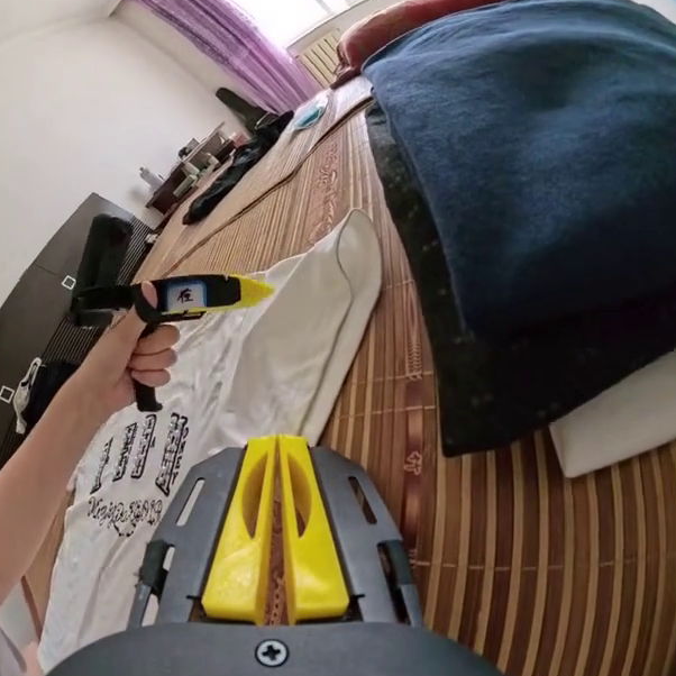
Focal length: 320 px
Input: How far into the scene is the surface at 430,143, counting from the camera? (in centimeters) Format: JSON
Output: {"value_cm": 13.0}
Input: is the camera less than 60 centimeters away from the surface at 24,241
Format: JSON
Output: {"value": false}
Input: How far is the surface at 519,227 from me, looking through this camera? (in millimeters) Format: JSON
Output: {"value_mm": 93}
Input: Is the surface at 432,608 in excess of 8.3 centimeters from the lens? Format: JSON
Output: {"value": true}
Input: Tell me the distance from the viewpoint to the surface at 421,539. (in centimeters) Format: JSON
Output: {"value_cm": 13.4}
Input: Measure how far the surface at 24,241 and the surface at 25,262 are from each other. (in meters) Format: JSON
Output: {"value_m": 0.143}
